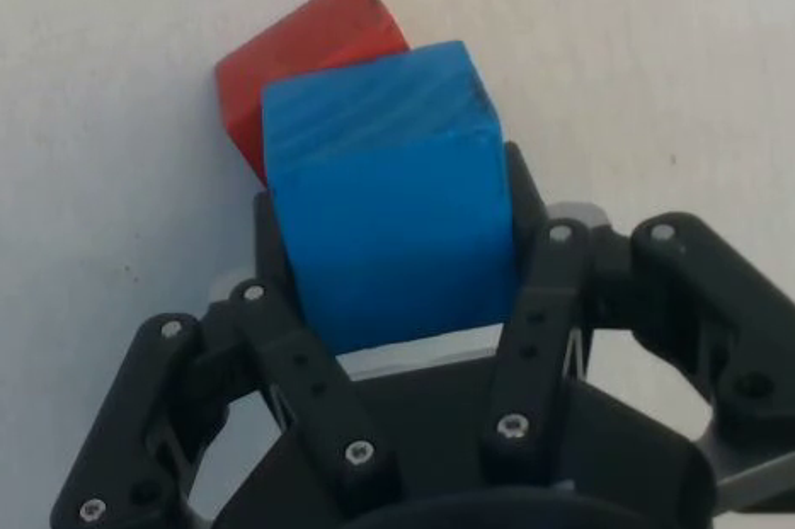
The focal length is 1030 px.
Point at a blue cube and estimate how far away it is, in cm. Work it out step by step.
Position in the image: (378, 182)
Opposite edges: (279, 221), (505, 176)
Size in the image = sqrt((505 - 279)^2 + (221 - 176)^2) = 230 px
True size: about 4.3 cm
Distance = focal length * true size / size in the image = 1030 * 4.3 / 230 = 19.3 cm
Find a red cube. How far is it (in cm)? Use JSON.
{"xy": [344, 26], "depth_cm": 26.0}
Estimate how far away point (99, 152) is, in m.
0.310
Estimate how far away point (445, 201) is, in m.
0.194
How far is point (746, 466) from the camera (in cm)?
14.8
